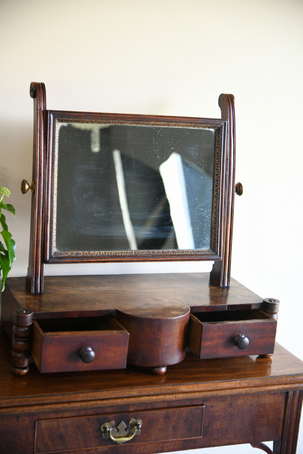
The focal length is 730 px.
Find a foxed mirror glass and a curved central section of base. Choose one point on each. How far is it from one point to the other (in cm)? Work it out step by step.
Foxed mirror glass: at (133, 187), depth: about 157.4 cm
Curved central section of base: at (155, 335), depth: about 142.9 cm
Gap in the image plane: about 30.2 cm
Depth gap = 157.4 - 142.9 = 14.5 cm
Straight-line distance = sqrt(gap in the image plane^2 + depth gap^2) = sqrt(30.2^2 + 14.5^2) = 33.5 cm
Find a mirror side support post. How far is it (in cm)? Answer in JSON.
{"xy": [37, 193], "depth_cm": 149.9}
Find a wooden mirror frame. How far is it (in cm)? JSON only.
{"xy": [44, 196], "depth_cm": 150.7}
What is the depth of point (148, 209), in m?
1.59
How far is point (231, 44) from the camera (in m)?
1.78
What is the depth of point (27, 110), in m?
1.64
